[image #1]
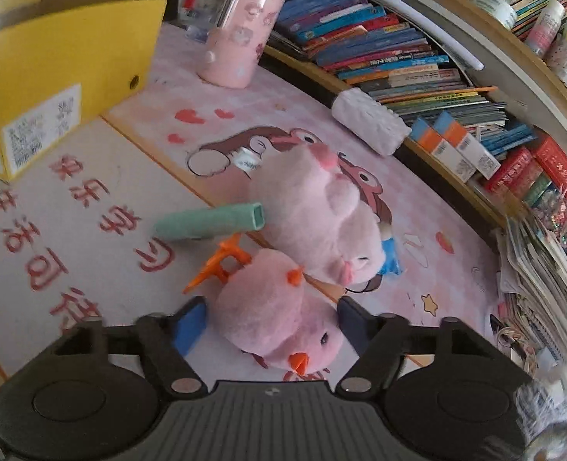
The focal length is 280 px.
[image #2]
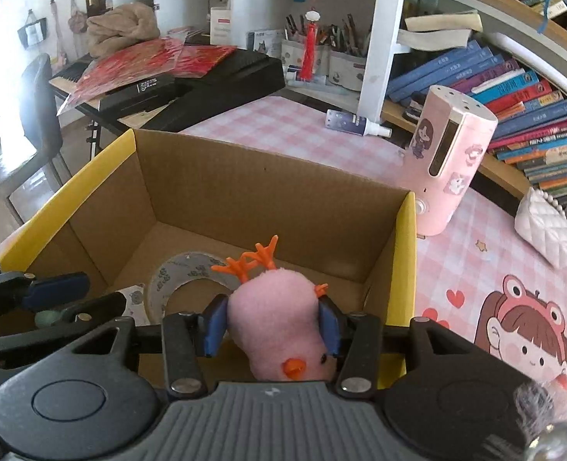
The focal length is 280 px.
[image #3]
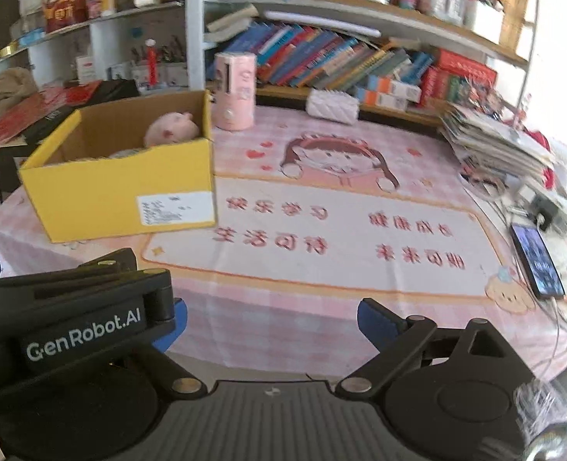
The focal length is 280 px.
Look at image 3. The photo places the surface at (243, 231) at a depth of 35.0 cm.
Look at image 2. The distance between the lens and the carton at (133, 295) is 22.0 cm.
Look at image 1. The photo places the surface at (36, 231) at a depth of 13.6 cm.
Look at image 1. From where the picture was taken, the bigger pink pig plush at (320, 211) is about 17.0 cm away.
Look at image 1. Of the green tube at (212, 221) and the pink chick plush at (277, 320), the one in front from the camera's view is the pink chick plush.
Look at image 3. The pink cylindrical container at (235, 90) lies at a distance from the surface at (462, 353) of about 56.7 cm.
